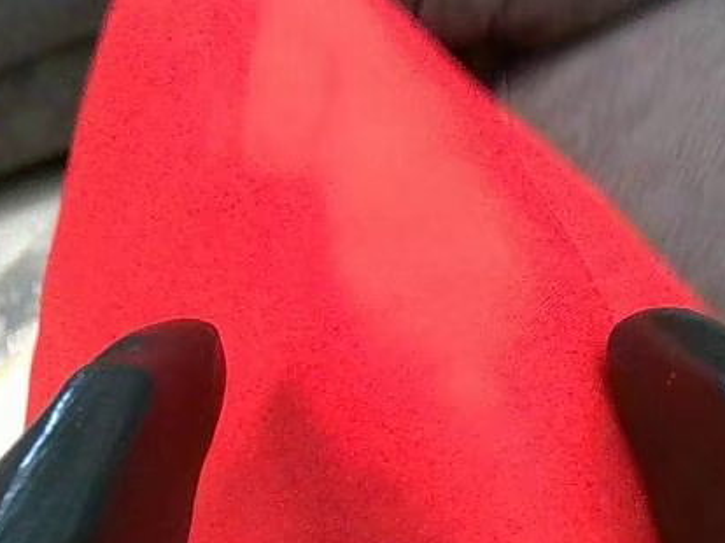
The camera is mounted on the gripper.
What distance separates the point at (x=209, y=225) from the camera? 16.6 centimeters.
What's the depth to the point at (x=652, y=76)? 18.7 centimeters.
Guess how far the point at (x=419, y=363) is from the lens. 10.7 centimeters.
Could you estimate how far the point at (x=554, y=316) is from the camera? 10.4 centimeters.
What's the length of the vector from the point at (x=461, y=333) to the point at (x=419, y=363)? 0.8 centimeters.
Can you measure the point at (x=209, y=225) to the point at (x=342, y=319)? 5.9 centimeters.
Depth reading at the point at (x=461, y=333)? 10.7 centimeters.
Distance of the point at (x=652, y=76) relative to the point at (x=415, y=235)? 10.4 centimeters.
